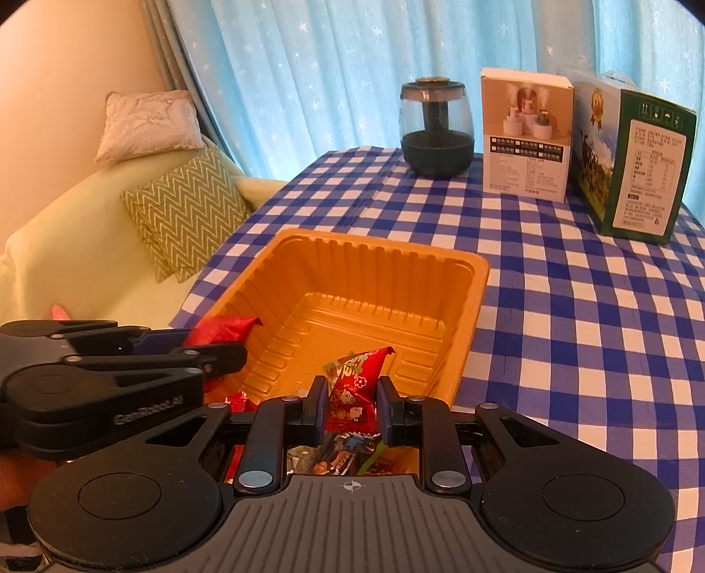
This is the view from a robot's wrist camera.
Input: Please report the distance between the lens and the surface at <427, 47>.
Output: roughly 22.6 inches
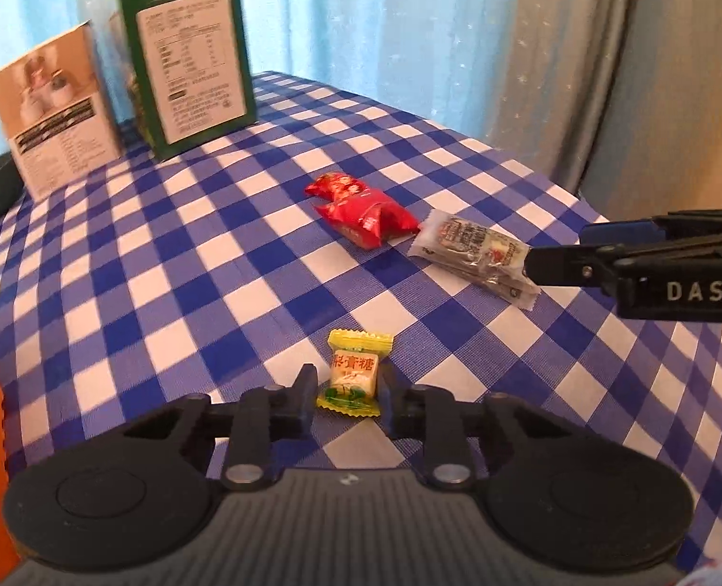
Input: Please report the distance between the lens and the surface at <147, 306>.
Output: roughly 7.7 inches
